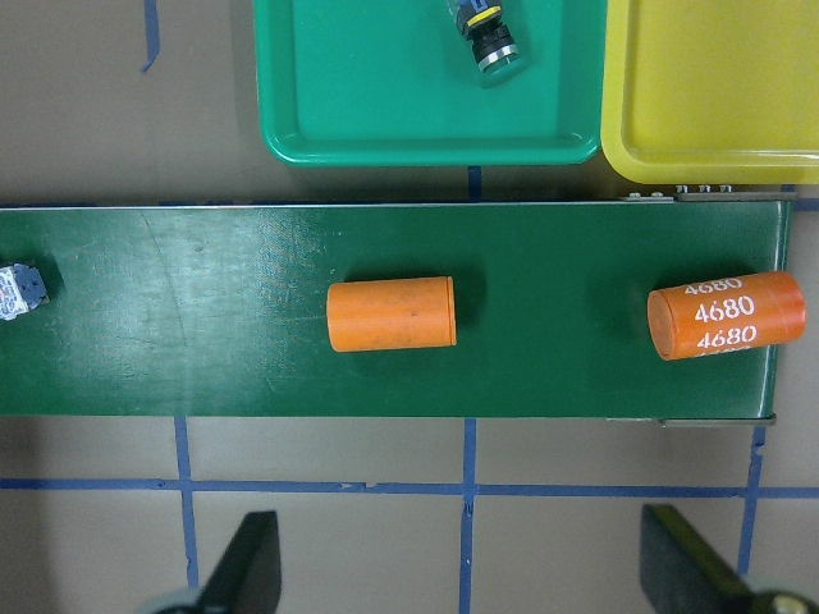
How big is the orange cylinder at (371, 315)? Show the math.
Real size ≈ 8.0 cm
Endpoints: (328, 318), (453, 311)
Apparent size = √((453 − 328)² + (318 − 311)²) = 125 px
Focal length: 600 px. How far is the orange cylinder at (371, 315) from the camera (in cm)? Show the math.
Distance = focal length × real size / apparent size = 600 × 8.0 / 125 = 38.4 cm
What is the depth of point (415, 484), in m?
0.509
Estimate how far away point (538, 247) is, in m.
0.400
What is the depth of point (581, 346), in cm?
41.1
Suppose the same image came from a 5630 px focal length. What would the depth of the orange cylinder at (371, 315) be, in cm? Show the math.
Distance = focal length × real size / apparent size = 5630 × 8.0 / 125 = 360.3 cm
